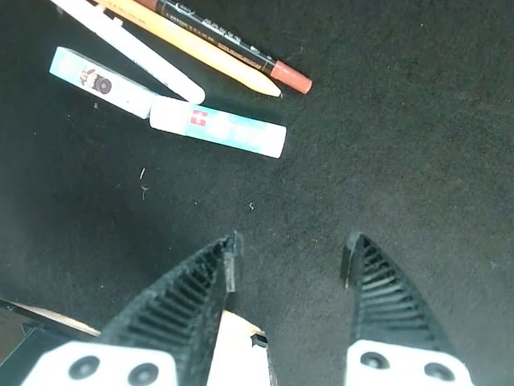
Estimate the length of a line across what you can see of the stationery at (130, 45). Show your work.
Real span ≈ 1.3 cm
Edges: (123, 55), (136, 37)
Apparent span = √((136 - 123)² + (55 - 37)²) = 22 px
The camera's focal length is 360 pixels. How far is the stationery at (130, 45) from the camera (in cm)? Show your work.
Distance from the camera = focal length × real span / apparent span = 360 × 1.3 / 22 = 21.3 cm
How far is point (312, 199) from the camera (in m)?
0.26
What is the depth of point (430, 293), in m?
0.28
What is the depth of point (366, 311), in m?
0.09
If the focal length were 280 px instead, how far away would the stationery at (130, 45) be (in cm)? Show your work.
Distance from the camera = focal length × real span / apparent span = 280 × 1.3 / 22 = 16.5 cm
